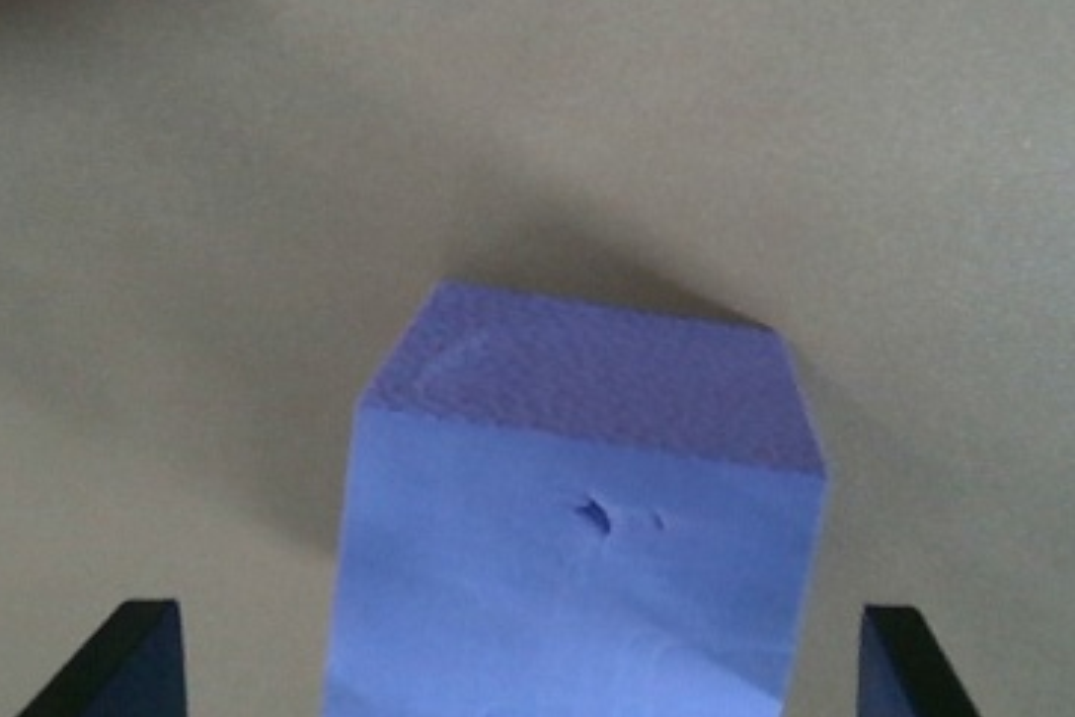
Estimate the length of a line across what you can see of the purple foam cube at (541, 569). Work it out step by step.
Real size ≈ 5.7 cm
Edges: (343, 539), (796, 609)
Apparent size = √((796 - 343)² + (609 - 539)²) = 458 px
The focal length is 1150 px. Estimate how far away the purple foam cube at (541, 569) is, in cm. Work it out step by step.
Depth = focal length × real size / apparent size = 1150 × 5.7 / 458 = 14.3 cm
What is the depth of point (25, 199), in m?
0.202
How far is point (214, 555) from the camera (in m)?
0.215
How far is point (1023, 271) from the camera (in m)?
0.195
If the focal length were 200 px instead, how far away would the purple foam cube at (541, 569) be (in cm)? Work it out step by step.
Depth = focal length × real size / apparent size = 200 × 5.7 / 458 = 2.5 cm
